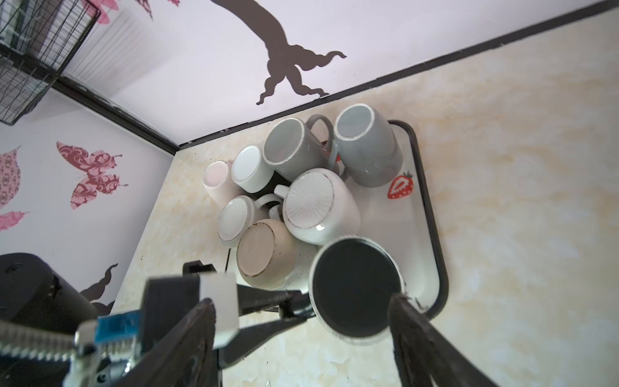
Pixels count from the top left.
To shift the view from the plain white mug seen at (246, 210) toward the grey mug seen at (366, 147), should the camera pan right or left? right
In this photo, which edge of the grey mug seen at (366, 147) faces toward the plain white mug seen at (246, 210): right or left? left
